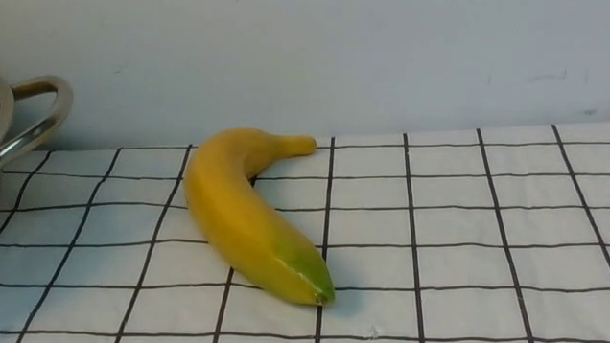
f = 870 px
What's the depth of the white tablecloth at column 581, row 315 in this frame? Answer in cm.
40.8
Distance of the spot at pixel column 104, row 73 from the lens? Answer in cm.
57.5
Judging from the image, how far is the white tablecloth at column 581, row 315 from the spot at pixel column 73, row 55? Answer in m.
0.352
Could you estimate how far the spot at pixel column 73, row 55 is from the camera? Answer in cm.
56.9
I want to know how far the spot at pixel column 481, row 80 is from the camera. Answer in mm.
582
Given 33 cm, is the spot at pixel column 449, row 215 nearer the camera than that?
No.
